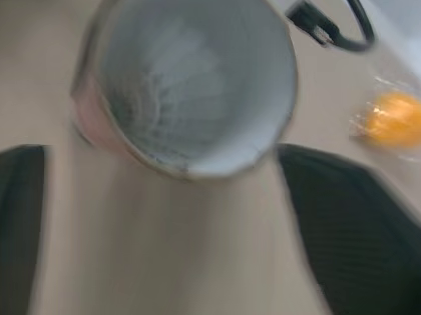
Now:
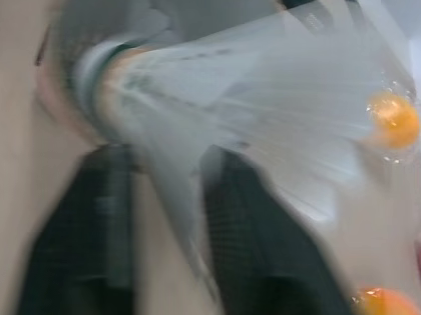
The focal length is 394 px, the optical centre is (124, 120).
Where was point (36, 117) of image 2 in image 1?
[76, 144]
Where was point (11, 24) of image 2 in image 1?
[45, 61]
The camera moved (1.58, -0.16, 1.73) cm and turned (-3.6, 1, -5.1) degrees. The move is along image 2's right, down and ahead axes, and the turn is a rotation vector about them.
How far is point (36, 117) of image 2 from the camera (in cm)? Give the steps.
Same point in image 1: (76, 144)
Lens distortion: small
Without the rotation = (76, 144) rotated by (3.6, -1, 5.1) degrees = (68, 115)
Parallax in x = 68 − 36 = 32 px
Pixels from centre = 68 − 124 = -56 px
Depth = (focal length × move right − pixels from centre × move ahead) / parallax = (394 × 1.58 − (-56) × 1.73) / 32 = (622.52 − (-96.88)) / 32 = 719.4 / 32 = 22.5 cm
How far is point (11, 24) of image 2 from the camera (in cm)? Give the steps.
Same point in image 1: (45, 61)
Lens distortion: small
Without the rotation = (45, 61) rotated by (3.6, -1, 5.1) degrees = (44, 28)
Parallax in x = 44 − 11 = 33 px
Pixels from centre = 44 − 124 = -80 px
Depth = (focal length × move right − pixels from centre × move ahead) / parallax = (394 × 1.58 − (-80) × 1.73) / 33 = (622.52 − (-138.4)) / 33 = 760.92 / 33 = 23.1 cm
